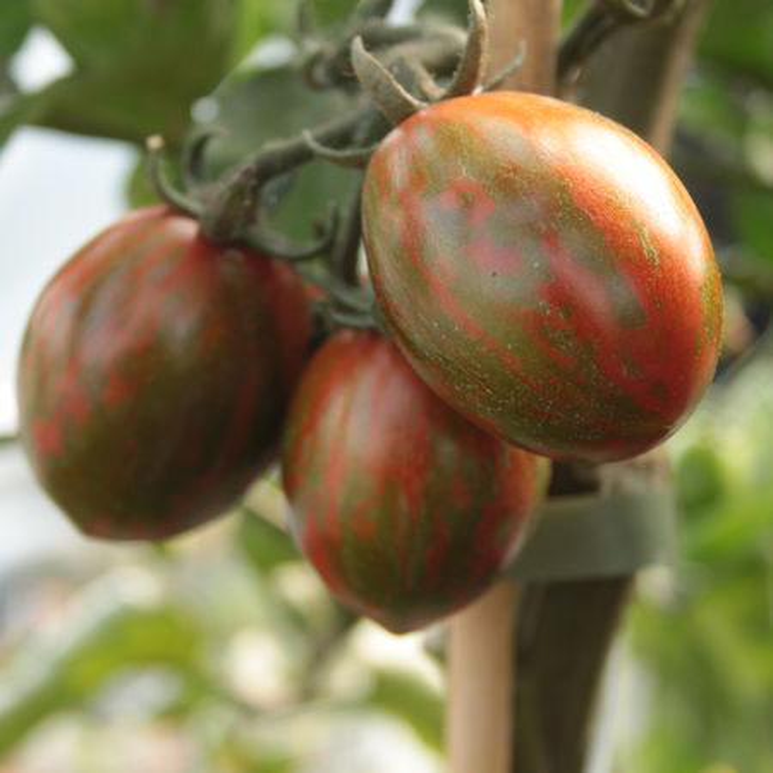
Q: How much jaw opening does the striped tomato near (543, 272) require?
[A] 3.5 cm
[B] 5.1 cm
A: A
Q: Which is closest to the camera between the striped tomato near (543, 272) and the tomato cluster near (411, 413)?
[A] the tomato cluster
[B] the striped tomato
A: B
